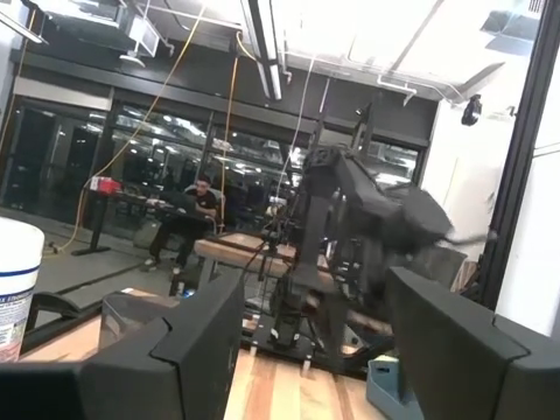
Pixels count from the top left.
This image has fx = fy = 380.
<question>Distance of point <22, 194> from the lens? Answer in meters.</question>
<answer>4.141 m or so.</answer>
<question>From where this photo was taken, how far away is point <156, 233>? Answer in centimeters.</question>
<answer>It's 380.3 cm away.</answer>
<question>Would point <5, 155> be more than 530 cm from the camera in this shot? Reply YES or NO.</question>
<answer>NO</answer>
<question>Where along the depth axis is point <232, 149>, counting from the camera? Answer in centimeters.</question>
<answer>Around 424.4 cm.</answer>
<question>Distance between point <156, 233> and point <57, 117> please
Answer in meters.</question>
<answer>That's roughly 1.815 m.</answer>
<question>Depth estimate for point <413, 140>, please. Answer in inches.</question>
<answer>Point <413, 140> sits about 165.1 in away.</answer>
